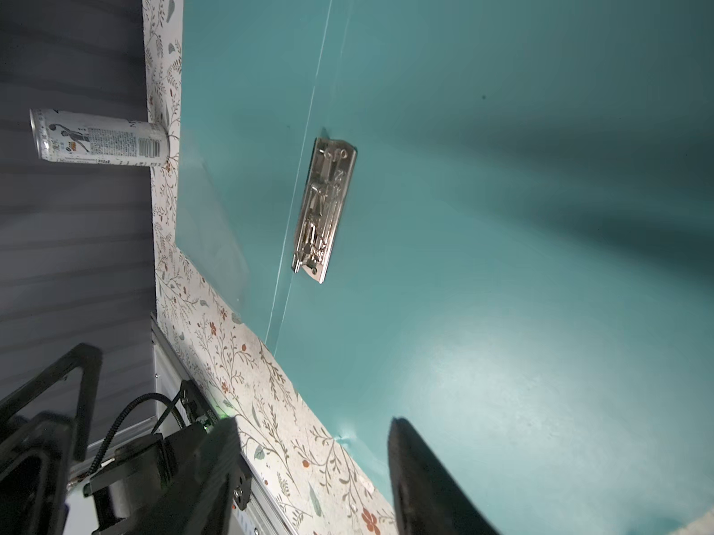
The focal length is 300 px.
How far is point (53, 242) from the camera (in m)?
0.50
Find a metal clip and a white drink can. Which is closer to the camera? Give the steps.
Metal clip: pixel (334, 154), depth: about 21.1 cm
White drink can: pixel (76, 137), depth: about 36.4 cm
Depths: 21.1 < 36.4
Closer to the camera: metal clip
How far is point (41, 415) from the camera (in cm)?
13.2
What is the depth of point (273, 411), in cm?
32.9
